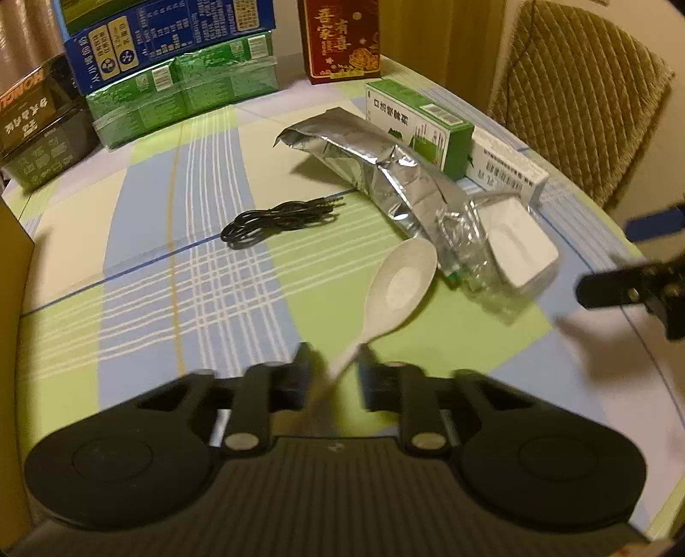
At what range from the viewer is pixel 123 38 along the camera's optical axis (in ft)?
0.809

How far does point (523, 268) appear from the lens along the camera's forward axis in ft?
0.537

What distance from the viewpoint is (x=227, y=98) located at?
37.2 cm

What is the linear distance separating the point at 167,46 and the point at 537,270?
453mm

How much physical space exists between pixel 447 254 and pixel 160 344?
0.619 feet

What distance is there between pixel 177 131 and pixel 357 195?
0.273 m

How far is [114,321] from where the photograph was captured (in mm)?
191

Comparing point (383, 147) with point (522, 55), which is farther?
point (522, 55)

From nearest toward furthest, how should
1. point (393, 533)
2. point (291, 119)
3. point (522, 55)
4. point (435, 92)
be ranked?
point (393, 533) → point (291, 119) → point (435, 92) → point (522, 55)

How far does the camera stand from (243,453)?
57mm

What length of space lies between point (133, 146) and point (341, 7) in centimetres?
32.8

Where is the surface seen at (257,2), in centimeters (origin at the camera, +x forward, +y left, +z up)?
(28.5, 9.9, 33.9)

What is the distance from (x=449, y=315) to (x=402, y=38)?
68.0 centimetres

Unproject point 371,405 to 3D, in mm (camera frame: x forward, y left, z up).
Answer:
(99, -12, -44)

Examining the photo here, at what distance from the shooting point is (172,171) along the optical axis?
29.5 cm

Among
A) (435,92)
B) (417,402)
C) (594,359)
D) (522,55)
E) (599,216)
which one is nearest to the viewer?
(417,402)

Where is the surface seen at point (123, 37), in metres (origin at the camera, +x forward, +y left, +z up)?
(0.244, 0.263, 0.291)

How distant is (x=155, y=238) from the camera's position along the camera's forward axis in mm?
238

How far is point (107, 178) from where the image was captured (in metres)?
0.305

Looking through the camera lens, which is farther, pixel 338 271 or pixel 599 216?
pixel 599 216

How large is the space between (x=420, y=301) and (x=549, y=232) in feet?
0.457

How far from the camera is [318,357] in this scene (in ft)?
0.570

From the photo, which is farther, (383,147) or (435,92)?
(435,92)
